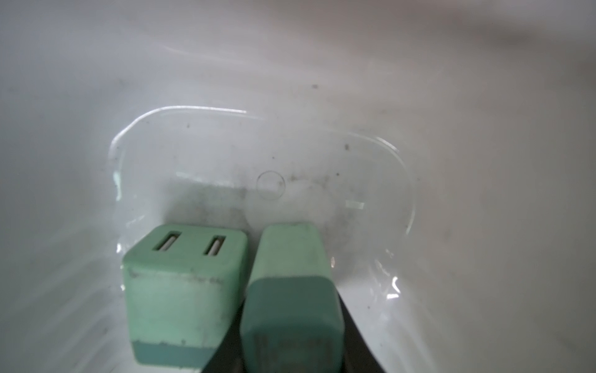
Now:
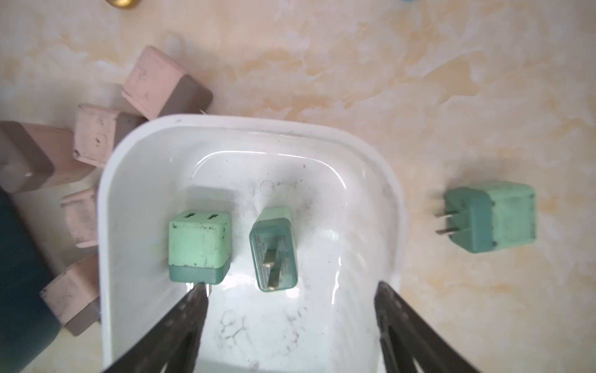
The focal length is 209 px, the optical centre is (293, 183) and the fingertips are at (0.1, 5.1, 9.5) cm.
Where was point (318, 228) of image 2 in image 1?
[358, 258]
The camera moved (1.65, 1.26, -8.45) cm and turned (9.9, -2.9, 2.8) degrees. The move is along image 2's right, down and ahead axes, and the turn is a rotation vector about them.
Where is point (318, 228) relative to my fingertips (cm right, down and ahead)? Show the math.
Match in image 1: (358, 258)
Lens distortion: small
Corrected for the turn = (358, 258) rotated by (-9.9, 2.9, -2.8) degrees = (381, 300)
Shift in y = 300 - 228 = 72 px
Pixels from centre = 300 - 183 = 117 px
Depth = (focal length * move down - pixels from centre * move ahead) / shift = (209 * 1.26 - 117 * (-8.45)) / 72 = (263.34 - (-988.65)) / 72 = 1251.99 / 72 = 17.4 cm
Right of the camera ≈ 2.1 cm
Down from the camera ≈ 3.5 cm
Offset = (right, down, depth) - fingertips = (2.1, 3.5, 17.4) - (0.1, 5.1, 9.5) = (2.0, -1.6, 7.9) cm
Between the fingers? no
